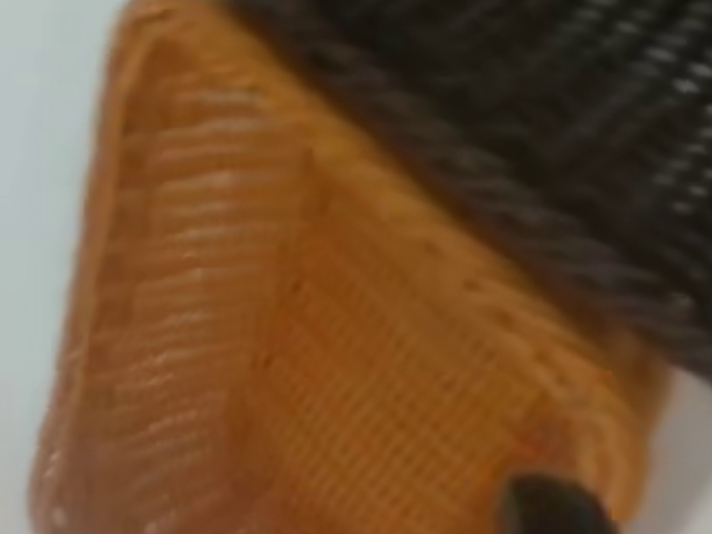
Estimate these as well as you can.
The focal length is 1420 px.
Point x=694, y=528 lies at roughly 17.3 inches from the camera.
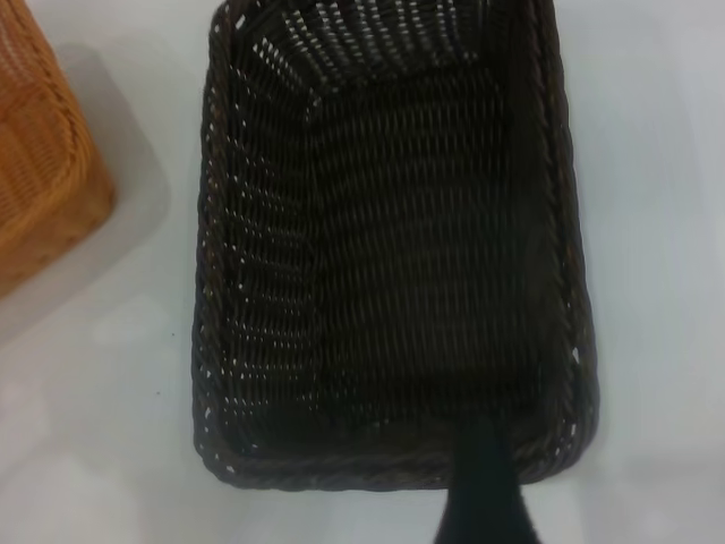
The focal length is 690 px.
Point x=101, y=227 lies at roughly 19.3 inches from the camera.
